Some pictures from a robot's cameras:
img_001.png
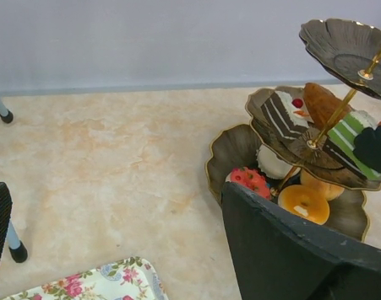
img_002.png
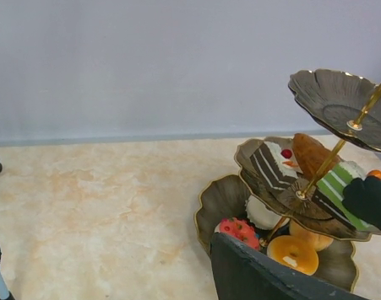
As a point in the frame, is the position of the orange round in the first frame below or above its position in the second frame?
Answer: above
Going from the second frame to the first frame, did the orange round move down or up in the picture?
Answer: up
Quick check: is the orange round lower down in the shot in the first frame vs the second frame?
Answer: no
